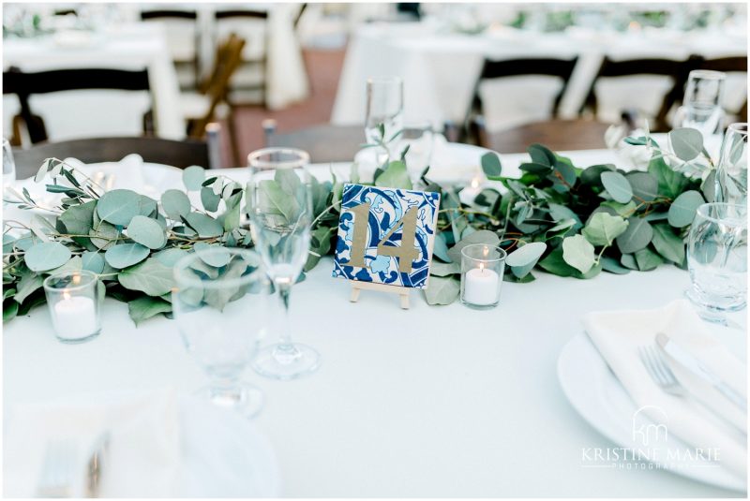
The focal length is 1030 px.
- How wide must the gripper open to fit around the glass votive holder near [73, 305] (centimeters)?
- Approximately 4.7 cm.
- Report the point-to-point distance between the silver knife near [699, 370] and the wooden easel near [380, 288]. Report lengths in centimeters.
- Approximately 34.4 cm.
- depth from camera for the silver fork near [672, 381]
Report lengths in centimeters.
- Approximately 89.8 cm.
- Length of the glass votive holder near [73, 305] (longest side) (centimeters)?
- Approximately 6.9 cm.
